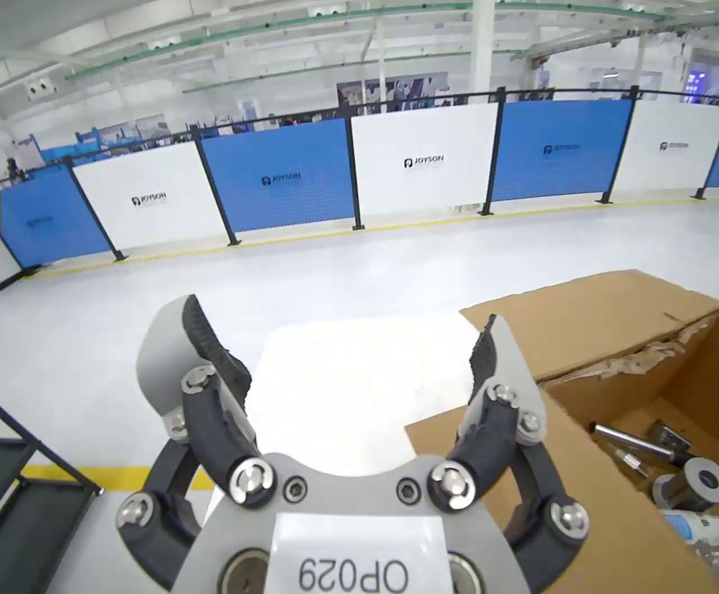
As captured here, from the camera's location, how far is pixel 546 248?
224.8 cm

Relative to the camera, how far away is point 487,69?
2398 millimetres

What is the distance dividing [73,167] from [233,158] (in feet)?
5.598

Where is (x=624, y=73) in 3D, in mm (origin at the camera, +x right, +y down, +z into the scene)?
(5061, -4220, 4247)

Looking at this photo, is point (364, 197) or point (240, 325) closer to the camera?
point (240, 325)

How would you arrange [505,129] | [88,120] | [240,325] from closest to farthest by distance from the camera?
[240,325]
[505,129]
[88,120]

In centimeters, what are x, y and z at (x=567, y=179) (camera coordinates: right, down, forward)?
(236.2, -134.2, 277.9)

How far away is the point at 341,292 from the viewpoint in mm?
1996

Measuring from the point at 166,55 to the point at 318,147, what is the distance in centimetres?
373.6

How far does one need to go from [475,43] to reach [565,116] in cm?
111.2

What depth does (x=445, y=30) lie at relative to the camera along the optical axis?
4298mm

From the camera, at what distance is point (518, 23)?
4220 millimetres

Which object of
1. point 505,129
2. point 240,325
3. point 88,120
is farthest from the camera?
point 88,120

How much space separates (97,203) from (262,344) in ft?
9.220

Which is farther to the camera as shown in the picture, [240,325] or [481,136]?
[481,136]

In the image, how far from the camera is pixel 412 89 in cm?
474.8

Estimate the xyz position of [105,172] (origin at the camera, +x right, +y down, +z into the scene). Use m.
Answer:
(-2.489, -1.335, 2.583)

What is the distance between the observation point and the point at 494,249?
231.2 cm

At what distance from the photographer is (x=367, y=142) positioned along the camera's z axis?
2.550m

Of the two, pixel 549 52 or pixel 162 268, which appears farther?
pixel 549 52

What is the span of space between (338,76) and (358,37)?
68.0 centimetres

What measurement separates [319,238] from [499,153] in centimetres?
202.0

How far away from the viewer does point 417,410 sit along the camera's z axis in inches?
15.62
